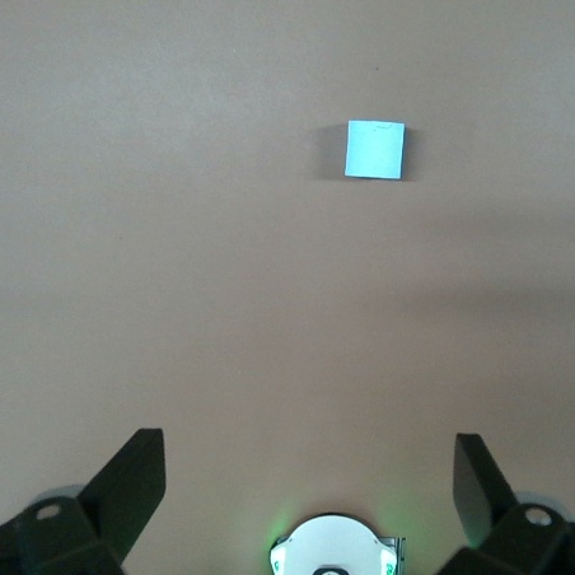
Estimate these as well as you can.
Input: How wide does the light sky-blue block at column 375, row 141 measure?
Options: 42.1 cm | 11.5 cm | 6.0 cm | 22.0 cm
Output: 6.0 cm
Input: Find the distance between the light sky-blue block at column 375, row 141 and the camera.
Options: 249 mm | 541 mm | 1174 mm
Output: 541 mm
